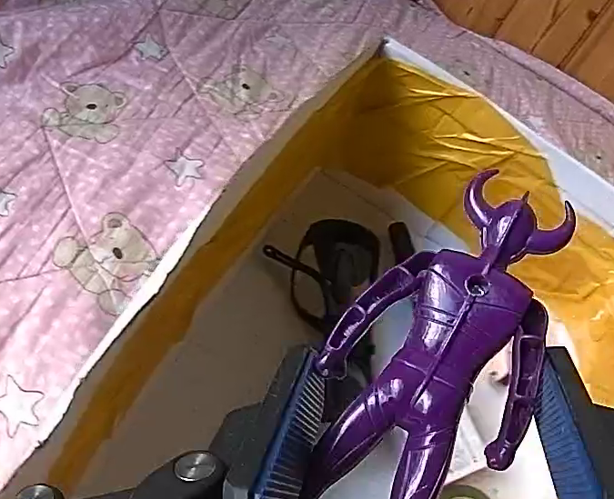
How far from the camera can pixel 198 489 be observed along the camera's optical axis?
79mm

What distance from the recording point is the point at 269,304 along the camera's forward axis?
0.325 m

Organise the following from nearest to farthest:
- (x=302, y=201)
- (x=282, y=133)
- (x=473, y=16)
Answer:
(x=282, y=133) < (x=302, y=201) < (x=473, y=16)

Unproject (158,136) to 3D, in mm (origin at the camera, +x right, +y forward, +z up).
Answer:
(-105, 374, 75)

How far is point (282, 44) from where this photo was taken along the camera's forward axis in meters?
0.480

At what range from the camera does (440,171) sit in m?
0.353

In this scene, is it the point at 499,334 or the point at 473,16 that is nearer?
the point at 499,334

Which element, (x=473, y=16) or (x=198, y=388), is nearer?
(x=198, y=388)

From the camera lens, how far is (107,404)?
208 mm

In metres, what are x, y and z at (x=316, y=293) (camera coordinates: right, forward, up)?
(0.005, 0.337, -0.026)

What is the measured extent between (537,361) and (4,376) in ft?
0.823

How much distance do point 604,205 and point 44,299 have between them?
33.4 cm

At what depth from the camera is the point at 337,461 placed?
0.111m

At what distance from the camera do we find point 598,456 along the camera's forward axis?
74 millimetres

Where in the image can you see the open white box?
[282, 144]

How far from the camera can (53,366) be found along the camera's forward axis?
0.861 ft

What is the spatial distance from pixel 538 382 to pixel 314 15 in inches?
19.22

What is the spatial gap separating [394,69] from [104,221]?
19.5cm
